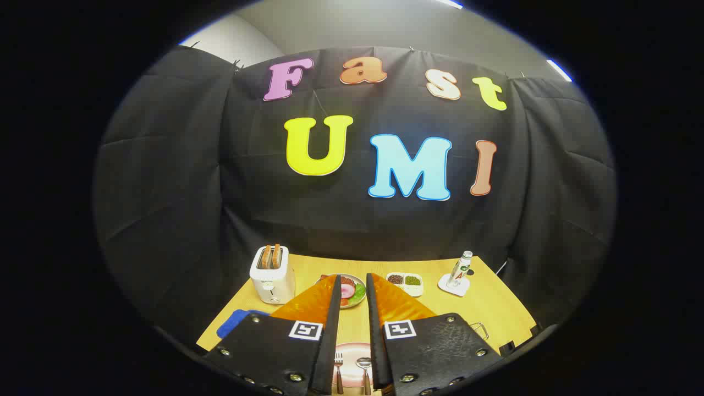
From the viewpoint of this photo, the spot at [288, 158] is 711 mm away.
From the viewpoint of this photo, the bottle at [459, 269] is 593 mm away.
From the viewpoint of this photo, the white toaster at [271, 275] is 442 mm away.
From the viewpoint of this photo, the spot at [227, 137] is 678 mm away.
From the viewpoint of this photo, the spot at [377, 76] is 582 mm away.
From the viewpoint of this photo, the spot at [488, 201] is 751 mm away.
